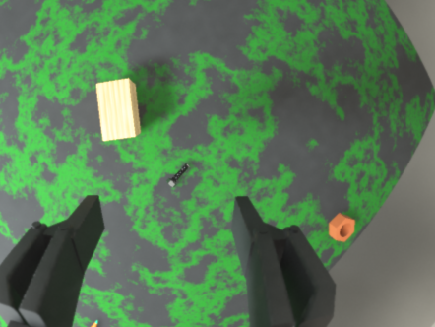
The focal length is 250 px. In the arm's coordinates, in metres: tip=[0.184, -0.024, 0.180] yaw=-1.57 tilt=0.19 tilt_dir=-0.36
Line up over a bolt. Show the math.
Bolt: at (177, 176)
Where the gripper would land: (166, 168)
Gap right in the image ≈ 0.010 m
Gap up in the image ≈ -0.005 m
Image right, in the arm's axes = (cos(yaw), sin(yaw)) = (cos(-1.57), sin(-1.57)) = (0.001, -1.000)
Image up, in the arm's axes = (-sin(yaw), cos(yaw)) = (1.000, 0.001)
Move = gap right × image right + gap up × image up = 0.010 × (0.001, -1.000) + (-0.005) × (1.000, 0.001) = (-0.005, -0.010) m
New position = tip + move = (0.184, -0.024) + (-0.005, -0.010) = (0.179, -0.034) m
Distance to move = √((-0.005)² + (-0.010)²) = 0.011 m
Lined up to begin with (within 0.02 m)? 0.011 < 0.02, so yes
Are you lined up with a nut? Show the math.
Nut: at (345, 228)
Where the gripper would land: (166, 168)
Gap right in the image ≈ 0.234 m
Gap up in the image ≈ -0.084 m
Image right, in the arm's axes = (cos(yaw), sin(yaw)) = (cos(-1.57), sin(-1.57)) = (0.001, -1.000)
Image up, in the arm's axes = (-sin(yaw), cos(yaw)) = (1.000, 0.001)
Move = gap right × image right + gap up × image up = 0.234 × (0.001, -1.000) + (-0.084) × (1.000, 0.001) = (-0.084, -0.234) m
New position = tip + move = (0.184, -0.024) + (-0.084, -0.234) = (0.100, -0.258) m
Distance to move = √((-0.084)² + (-0.234)²) = 0.249 m
Lined up (within 0.02 m)? 0.249 ≥ 0.02, so no
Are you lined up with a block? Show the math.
Block: at (118, 109)
Where the gripper would land: (166, 168)
Gap right in the image ≈ -0.040 m
Gap up in the image ≈ 0.059 m
Image right, in the arm's axes = (cos(yaw), sin(yaw)) = (cos(-1.57), sin(-1.57)) = (0.001, -1.000)
Image up, in the arm's axes = (-sin(yaw), cos(yaw)) = (1.000, 0.001)
Move = gap right × image right + gap up × image up = -0.040 × (0.001, -1.000) + 0.059 × (1.000, 0.001) = (0.059, 0.040) m
New position = tip + move = (0.184, -0.024) + (0.059, 0.040) = (0.243, 0.016) m
Distance to move = √(0.059² + 0.040²) = 0.071 m
Lined up (within 0.02 m)? 0.071 ≥ 0.02, so no
